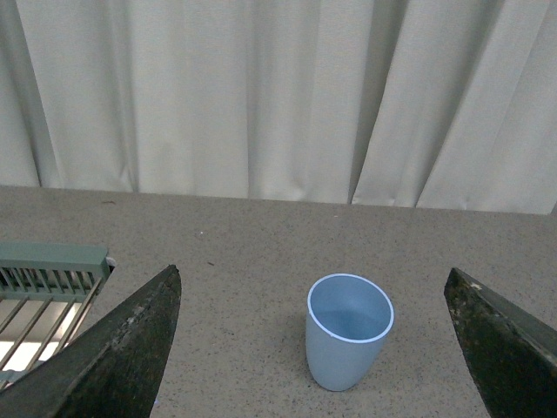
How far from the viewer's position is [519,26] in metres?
0.49

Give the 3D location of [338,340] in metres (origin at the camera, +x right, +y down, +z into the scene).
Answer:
(0.051, 0.105, 0.289)

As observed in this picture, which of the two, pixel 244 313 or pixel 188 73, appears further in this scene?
pixel 188 73

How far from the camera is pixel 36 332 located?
43.2cm

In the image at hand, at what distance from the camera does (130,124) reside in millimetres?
589

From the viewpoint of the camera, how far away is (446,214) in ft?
2.16

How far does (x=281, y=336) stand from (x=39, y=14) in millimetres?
557

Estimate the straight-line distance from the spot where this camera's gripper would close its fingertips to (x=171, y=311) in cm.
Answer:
3.9

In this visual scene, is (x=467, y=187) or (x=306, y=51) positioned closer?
(x=306, y=51)

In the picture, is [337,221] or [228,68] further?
[337,221]

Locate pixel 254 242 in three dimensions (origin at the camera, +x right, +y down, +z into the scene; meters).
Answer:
(-0.038, 0.045, 0.554)

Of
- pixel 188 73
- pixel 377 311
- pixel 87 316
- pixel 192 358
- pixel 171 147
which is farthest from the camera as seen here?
pixel 171 147

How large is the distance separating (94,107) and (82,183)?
0.506ft

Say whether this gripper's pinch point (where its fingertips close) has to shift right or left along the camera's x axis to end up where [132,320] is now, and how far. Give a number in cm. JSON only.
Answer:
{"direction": "left", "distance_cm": 4.0}

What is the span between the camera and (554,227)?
0.64 meters

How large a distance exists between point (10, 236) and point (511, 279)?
77.1 centimetres

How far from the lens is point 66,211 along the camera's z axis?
595 millimetres

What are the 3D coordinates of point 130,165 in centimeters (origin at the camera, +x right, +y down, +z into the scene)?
(-27.4, -9.1, 63.9)

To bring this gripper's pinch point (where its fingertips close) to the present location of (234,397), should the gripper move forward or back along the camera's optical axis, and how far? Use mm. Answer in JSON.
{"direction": "forward", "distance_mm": 244}

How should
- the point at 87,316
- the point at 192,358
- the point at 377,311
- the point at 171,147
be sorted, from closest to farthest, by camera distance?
1. the point at 377,311
2. the point at 192,358
3. the point at 87,316
4. the point at 171,147

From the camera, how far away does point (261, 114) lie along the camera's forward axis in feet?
1.88

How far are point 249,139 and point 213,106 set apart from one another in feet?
0.27

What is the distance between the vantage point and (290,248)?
546 mm

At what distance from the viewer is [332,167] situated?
614mm

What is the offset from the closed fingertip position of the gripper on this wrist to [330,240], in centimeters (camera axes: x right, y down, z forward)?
(7.6, 2.2, 46.6)

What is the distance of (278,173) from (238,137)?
99 millimetres

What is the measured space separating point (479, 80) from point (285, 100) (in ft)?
0.98
